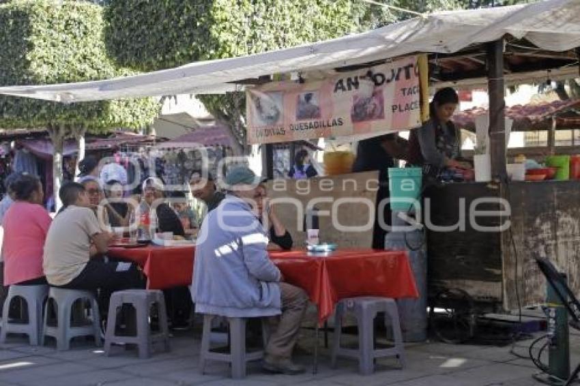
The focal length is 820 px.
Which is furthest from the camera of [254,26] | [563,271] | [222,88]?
[254,26]

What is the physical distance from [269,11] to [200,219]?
517 centimetres

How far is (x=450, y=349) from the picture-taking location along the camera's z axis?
682 centimetres

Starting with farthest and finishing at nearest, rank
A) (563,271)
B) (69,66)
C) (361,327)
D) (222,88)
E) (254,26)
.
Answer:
(69,66), (254,26), (222,88), (563,271), (361,327)

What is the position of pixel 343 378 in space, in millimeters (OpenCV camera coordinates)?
(382, 1328, 5828)

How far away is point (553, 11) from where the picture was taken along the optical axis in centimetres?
580

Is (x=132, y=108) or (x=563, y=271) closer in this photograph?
(x=563, y=271)

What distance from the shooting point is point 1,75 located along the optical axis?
775 inches

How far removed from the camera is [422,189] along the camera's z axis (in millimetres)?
7000

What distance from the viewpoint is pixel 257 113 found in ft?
27.8

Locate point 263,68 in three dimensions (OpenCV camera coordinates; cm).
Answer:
(-24, -111, 729)

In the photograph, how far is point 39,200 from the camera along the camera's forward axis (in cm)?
779

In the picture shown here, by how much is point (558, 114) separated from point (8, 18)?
13.0 metres

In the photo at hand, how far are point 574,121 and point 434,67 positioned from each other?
12578mm

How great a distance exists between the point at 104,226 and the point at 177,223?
729 mm

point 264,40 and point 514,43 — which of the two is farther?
point 264,40

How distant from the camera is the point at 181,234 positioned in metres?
8.19

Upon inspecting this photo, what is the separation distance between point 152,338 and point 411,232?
2.37 metres

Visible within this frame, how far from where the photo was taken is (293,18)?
1475cm

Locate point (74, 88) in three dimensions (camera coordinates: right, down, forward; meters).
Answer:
(-2.37, -1.15, 8.97)

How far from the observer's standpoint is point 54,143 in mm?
20844

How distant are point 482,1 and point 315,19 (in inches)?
316

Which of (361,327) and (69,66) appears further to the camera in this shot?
(69,66)
